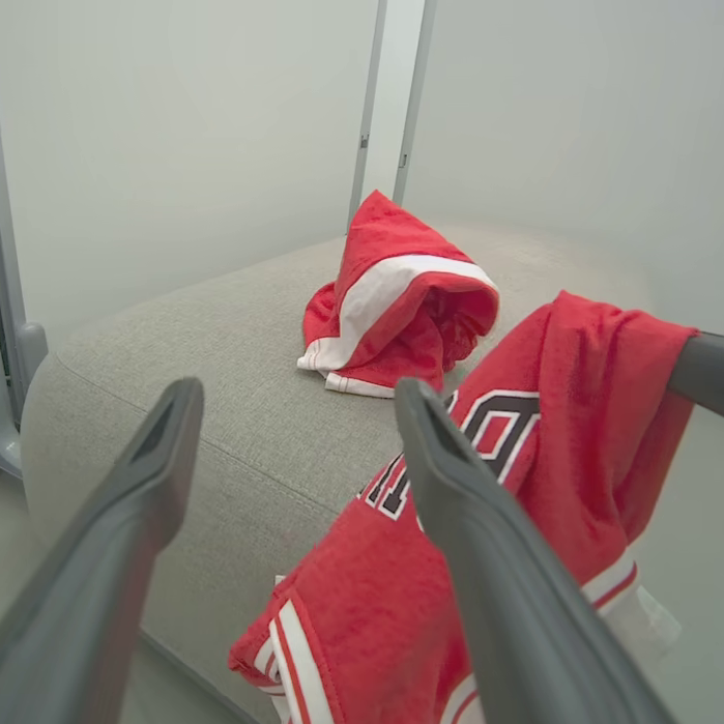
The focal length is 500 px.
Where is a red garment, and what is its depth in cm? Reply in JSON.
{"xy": [396, 319], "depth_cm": 36.6}
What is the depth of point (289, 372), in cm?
42.2
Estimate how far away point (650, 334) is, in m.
0.163
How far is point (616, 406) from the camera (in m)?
0.168
